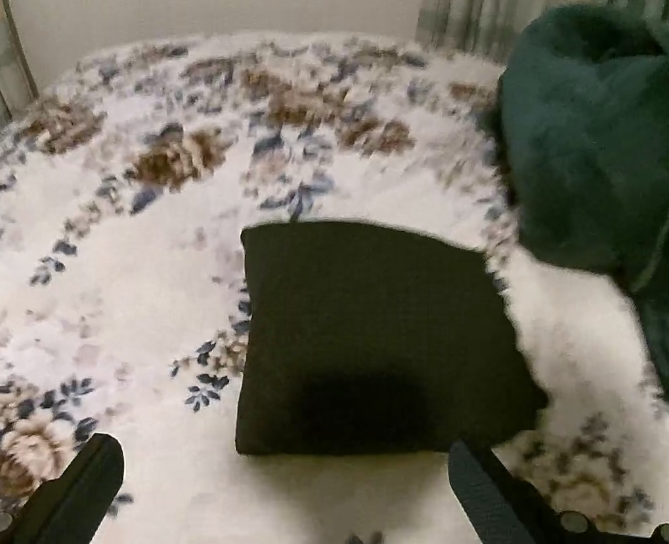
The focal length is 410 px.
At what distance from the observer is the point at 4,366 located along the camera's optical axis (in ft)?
1.149

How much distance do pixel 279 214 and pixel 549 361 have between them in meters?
0.390

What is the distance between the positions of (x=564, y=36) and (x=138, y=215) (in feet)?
2.730

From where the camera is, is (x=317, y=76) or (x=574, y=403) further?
(x=317, y=76)

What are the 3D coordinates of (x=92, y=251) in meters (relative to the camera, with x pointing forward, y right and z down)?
(0.471, -0.322, -0.034)

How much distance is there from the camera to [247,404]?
1.158 ft

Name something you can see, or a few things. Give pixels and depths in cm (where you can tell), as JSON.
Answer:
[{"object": "crumpled dark green blanket", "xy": [662, 188]}, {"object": "dark sweater", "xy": [373, 333], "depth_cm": 41.8}, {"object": "floral bedspread", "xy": [85, 307], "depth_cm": 41.5}]

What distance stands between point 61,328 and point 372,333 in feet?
1.186

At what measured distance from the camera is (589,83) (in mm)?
540

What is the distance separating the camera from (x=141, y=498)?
0.288 m

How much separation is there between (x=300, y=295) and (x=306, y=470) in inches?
7.38

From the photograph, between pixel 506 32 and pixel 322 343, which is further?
pixel 506 32

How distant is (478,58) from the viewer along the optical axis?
103.3 centimetres

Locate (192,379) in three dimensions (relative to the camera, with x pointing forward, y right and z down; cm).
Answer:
(37.3, -14.1, 10.6)

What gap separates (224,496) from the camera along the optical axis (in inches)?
11.92

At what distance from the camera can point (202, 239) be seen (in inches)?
19.45

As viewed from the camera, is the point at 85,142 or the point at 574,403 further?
the point at 85,142

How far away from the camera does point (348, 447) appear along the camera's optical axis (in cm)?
33.6
